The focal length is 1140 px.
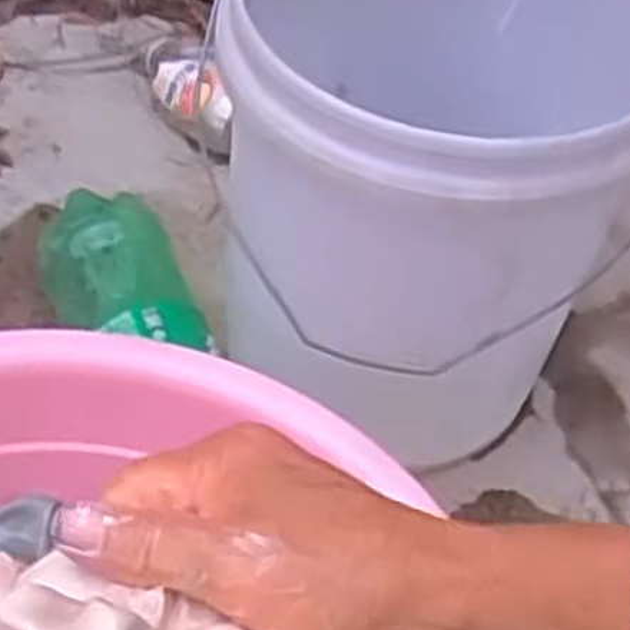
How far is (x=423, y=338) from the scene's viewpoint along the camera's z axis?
740 mm

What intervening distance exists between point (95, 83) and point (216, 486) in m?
0.854

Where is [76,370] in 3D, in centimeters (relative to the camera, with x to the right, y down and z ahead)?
(-13.9, 3.2, 66.1)

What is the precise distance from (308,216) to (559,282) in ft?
0.586

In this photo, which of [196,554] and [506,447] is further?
[506,447]

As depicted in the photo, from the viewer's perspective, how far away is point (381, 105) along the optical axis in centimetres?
89.6

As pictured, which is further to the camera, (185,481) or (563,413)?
(563,413)

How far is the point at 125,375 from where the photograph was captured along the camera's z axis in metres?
0.666

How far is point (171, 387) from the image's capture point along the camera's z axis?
66.9 cm

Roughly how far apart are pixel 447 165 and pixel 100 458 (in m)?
0.269

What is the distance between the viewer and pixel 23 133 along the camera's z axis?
108.0 centimetres

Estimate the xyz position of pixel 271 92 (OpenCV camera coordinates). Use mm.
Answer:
(-26, -121, 660)

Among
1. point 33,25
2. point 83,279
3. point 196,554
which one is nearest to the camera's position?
point 196,554

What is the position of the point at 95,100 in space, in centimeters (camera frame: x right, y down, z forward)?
(-21.1, -20.1, 111.6)

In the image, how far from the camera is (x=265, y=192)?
2.259 ft

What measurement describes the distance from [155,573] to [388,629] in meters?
0.071

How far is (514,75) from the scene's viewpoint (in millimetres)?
863

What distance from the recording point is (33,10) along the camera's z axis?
3.907ft

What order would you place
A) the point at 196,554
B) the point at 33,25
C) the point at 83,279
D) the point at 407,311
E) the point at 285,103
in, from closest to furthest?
the point at 196,554, the point at 285,103, the point at 407,311, the point at 83,279, the point at 33,25

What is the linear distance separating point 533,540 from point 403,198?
353 millimetres

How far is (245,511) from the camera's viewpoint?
0.328 metres

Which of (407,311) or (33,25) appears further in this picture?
(33,25)

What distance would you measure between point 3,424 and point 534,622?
43.8 cm
